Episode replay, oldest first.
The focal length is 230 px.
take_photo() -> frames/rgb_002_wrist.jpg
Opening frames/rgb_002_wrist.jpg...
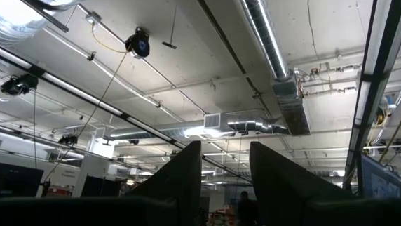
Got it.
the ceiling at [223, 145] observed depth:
5.17 m
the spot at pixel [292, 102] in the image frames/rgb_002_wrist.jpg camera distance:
2.95 m
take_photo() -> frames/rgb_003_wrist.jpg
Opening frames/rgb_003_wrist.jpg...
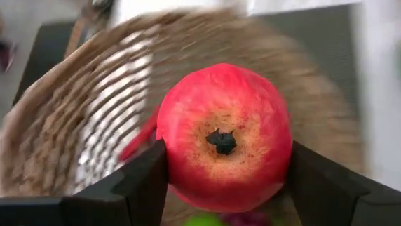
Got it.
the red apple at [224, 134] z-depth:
0.09 m
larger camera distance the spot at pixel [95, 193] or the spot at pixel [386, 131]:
the spot at pixel [386, 131]
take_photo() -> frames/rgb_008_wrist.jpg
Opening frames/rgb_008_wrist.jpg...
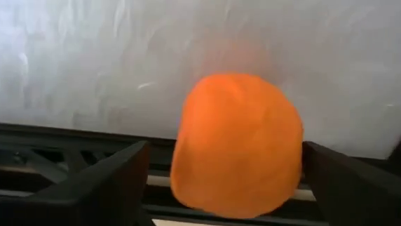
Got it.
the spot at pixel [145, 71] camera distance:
0.15 m
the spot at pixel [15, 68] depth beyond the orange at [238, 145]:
0.05 m
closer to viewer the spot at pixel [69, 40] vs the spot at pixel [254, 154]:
the spot at pixel [254, 154]
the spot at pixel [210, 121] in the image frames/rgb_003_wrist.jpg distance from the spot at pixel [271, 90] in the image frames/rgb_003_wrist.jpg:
0.03 m
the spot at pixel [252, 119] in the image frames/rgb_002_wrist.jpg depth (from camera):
3.92 m
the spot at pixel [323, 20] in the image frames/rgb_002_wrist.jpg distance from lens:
2.11 m
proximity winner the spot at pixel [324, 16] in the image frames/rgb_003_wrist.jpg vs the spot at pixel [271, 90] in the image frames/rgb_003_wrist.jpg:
the spot at pixel [271, 90] in the image frames/rgb_003_wrist.jpg
